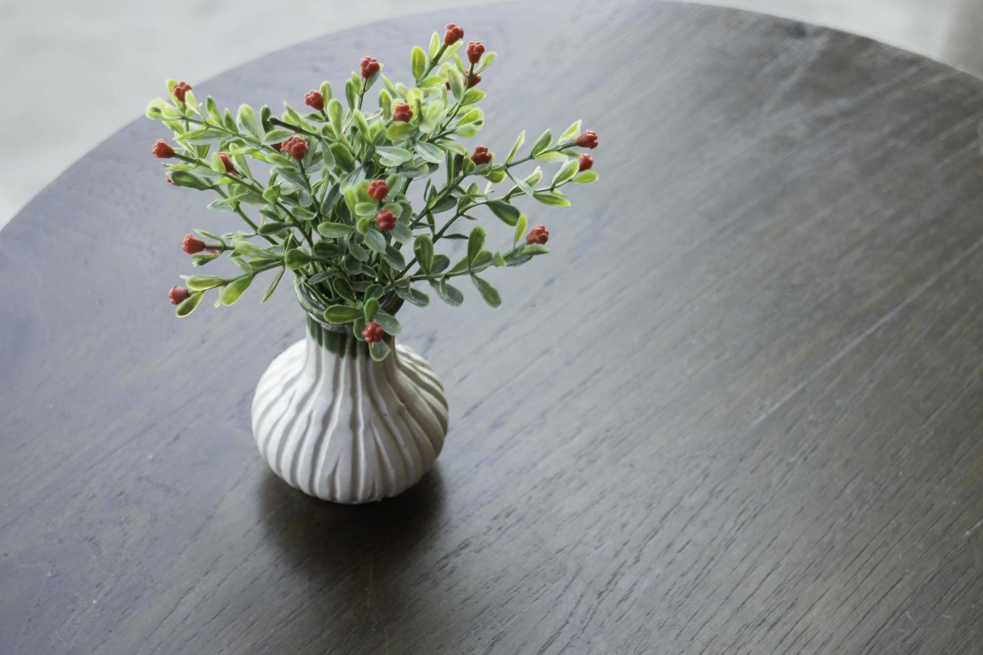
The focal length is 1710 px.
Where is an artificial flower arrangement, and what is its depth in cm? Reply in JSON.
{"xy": [363, 188], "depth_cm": 69.0}
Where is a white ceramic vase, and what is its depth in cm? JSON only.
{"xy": [349, 418], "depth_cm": 79.5}
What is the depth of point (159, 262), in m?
0.936
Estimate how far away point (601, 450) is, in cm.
86.0
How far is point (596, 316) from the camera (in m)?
0.929
